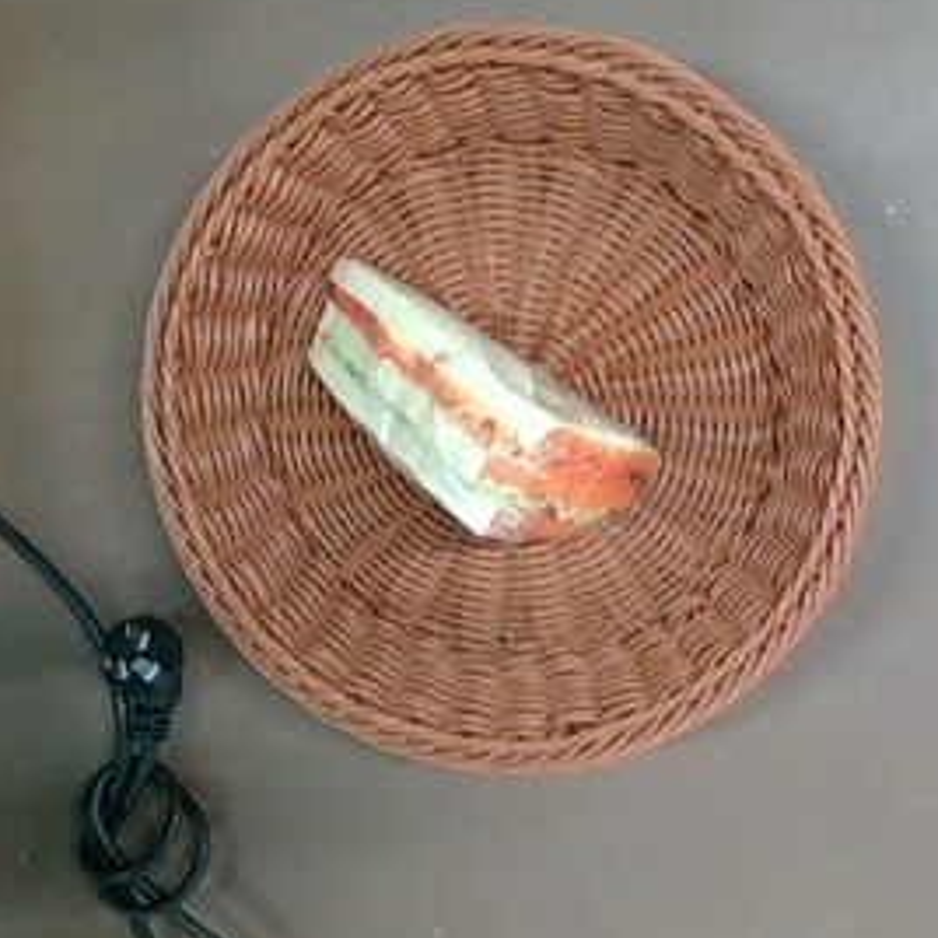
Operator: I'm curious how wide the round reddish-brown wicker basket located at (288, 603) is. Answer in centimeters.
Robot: About 29.2 centimeters.
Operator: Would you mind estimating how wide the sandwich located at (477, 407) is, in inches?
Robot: About 2.3 inches, judging by the image.
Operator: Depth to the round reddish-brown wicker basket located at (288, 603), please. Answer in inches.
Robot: Roughly 22.6 inches from the viewpoint.
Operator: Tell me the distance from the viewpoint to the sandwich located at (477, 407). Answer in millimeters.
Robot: The depth is 475 millimeters.
